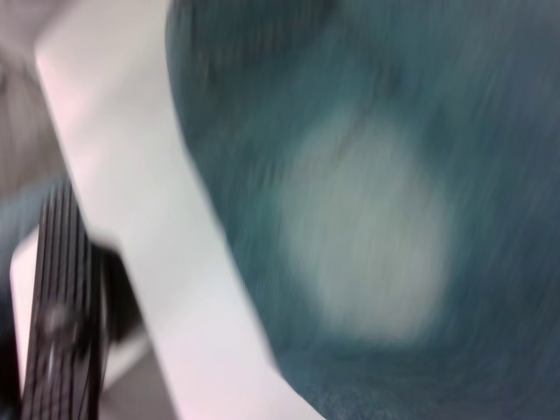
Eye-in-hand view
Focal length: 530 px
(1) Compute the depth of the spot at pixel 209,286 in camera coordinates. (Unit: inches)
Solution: The depth is 14.5 inches.
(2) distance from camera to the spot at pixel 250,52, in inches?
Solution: Close to 17.5 inches.
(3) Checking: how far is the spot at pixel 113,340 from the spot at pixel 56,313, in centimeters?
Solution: Estimated: 10.1 centimeters.
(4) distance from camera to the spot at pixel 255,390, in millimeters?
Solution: 312 millimeters, roughly.
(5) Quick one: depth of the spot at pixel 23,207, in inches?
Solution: 39.6 inches from the camera.
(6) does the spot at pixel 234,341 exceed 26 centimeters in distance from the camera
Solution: yes
